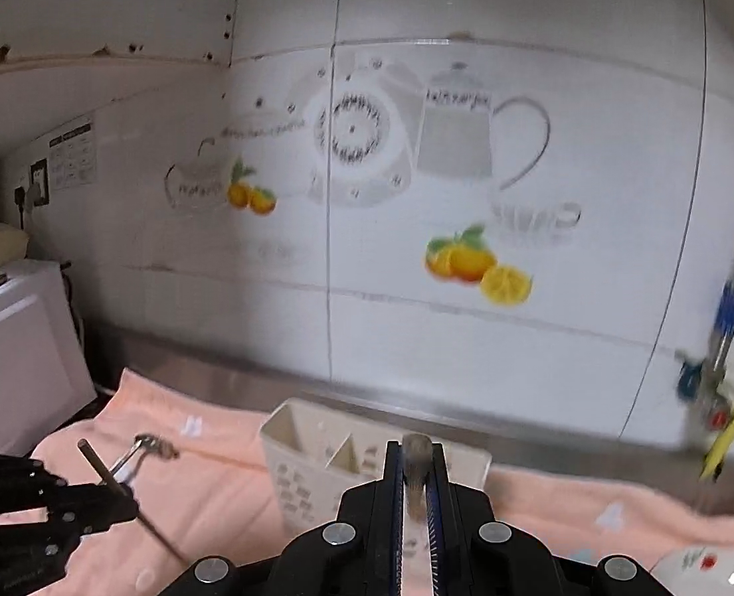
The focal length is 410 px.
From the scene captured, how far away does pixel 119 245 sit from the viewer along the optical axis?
1.738 feet

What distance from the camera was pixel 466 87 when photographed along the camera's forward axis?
0.31m

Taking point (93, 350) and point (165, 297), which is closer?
point (165, 297)

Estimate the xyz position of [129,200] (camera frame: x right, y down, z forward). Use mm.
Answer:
(-331, -145, 491)

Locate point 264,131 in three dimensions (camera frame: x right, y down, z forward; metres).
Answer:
(-0.106, -0.172, 0.387)

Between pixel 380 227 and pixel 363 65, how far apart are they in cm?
15.7

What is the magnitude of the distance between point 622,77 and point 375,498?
34.9cm

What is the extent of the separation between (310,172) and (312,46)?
129mm

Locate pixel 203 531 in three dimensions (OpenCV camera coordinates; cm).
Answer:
(-18.7, 24.7, 36.9)

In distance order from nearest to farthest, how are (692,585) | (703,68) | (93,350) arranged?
(703,68), (692,585), (93,350)

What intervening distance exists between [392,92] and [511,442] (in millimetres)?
352

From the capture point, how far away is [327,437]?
0.37m

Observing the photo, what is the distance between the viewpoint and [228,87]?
38.3 centimetres

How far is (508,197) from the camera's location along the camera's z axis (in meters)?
0.33

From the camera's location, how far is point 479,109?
308mm

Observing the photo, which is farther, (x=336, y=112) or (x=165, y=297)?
(x=165, y=297)

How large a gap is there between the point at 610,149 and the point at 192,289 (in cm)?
48.7

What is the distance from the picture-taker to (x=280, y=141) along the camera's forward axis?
384 millimetres

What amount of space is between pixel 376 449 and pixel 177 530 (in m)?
0.25

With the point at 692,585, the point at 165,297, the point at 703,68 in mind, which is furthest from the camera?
the point at 165,297

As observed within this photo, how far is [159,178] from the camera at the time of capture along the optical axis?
0.46 meters

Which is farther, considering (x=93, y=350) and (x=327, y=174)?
(x=93, y=350)

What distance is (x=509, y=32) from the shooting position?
27.4 cm
